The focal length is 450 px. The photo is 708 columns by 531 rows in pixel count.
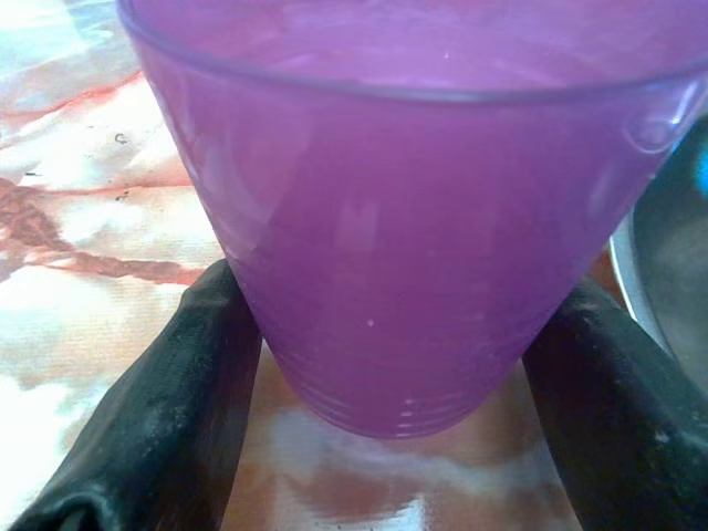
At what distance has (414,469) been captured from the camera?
90 millimetres

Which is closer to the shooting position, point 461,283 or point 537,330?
point 461,283

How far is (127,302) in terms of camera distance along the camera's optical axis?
0.118 m

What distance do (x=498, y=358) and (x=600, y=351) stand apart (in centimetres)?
1.8

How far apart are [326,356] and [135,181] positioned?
0.115 metres

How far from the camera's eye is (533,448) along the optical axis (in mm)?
92

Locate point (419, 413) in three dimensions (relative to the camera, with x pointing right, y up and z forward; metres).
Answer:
(0.012, -0.029, 0.086)

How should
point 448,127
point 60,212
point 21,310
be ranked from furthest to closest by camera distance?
point 60,212
point 21,310
point 448,127

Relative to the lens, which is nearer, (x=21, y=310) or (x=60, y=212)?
(x=21, y=310)

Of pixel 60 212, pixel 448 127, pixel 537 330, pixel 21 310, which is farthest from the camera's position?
pixel 60 212

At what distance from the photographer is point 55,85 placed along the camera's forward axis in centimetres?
19.7

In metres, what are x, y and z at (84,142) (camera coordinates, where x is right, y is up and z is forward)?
(-0.101, 0.045, 0.167)

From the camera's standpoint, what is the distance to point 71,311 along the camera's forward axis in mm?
116

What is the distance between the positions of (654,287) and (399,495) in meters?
0.070

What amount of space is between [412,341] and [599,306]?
3.2 cm

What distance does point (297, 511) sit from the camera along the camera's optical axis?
85 mm

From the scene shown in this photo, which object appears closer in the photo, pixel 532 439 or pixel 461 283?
pixel 461 283

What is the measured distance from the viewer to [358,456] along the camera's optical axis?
9.1cm

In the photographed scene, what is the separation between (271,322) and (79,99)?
17.4cm

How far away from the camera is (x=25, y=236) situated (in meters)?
0.134

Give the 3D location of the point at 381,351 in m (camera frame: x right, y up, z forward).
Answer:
(0.004, -0.013, 0.063)

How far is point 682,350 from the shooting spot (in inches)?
3.35
